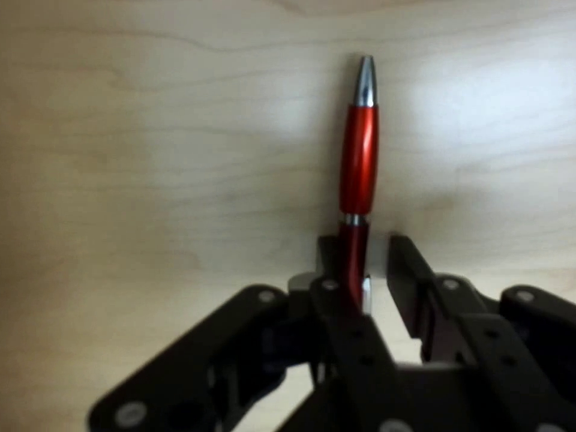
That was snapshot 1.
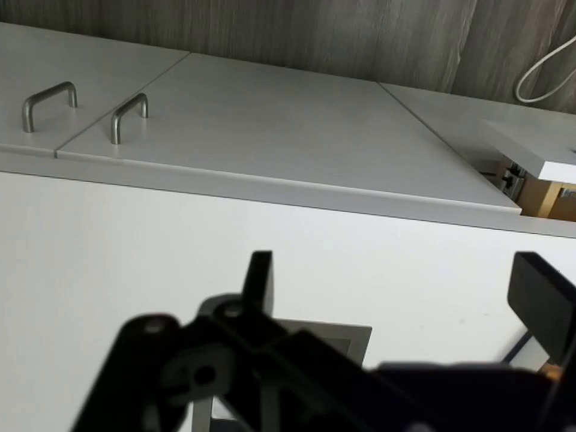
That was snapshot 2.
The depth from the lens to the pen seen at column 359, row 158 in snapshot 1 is 153 mm.
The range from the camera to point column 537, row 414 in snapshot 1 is 74 mm.
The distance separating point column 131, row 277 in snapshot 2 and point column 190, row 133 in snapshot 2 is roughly 176 mm.
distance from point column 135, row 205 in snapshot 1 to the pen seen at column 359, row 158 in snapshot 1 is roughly 90 mm
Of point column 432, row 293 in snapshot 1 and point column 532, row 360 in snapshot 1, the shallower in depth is point column 532, row 360 in snapshot 1.
